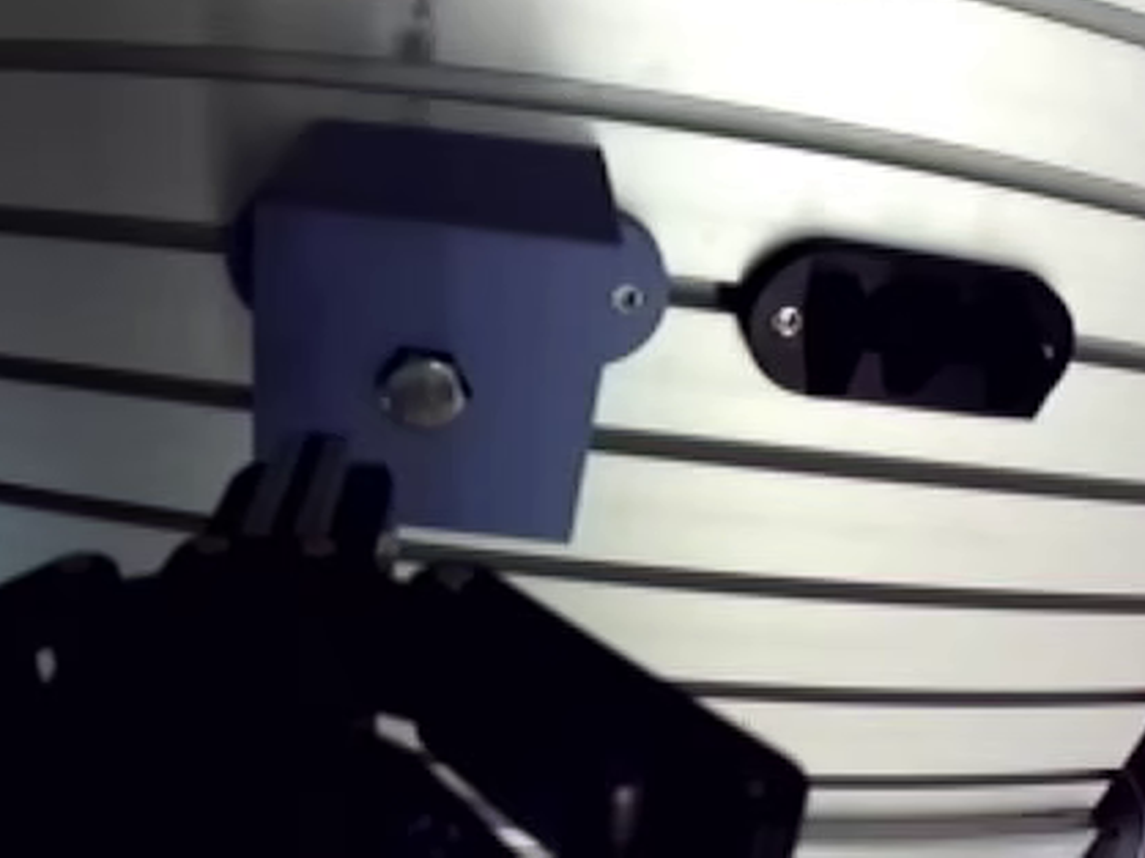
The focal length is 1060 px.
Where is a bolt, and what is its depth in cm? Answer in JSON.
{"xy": [417, 387], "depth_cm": 22.0}
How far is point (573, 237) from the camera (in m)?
0.210
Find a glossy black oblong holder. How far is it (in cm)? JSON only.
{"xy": [886, 327], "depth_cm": 27.2}
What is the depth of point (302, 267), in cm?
21.1
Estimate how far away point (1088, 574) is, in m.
0.333
